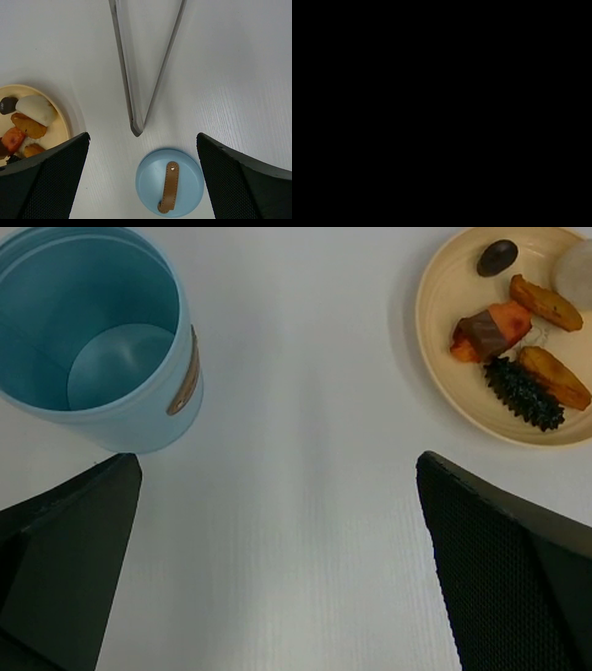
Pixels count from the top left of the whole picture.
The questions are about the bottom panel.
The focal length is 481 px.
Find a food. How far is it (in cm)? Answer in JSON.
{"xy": [553, 374], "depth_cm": 38.2}
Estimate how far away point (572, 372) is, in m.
0.401
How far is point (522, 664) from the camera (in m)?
0.085
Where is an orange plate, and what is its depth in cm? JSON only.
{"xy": [449, 372], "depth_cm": 39.2}
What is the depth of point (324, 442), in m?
0.379
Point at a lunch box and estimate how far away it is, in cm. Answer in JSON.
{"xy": [81, 335], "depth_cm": 35.0}
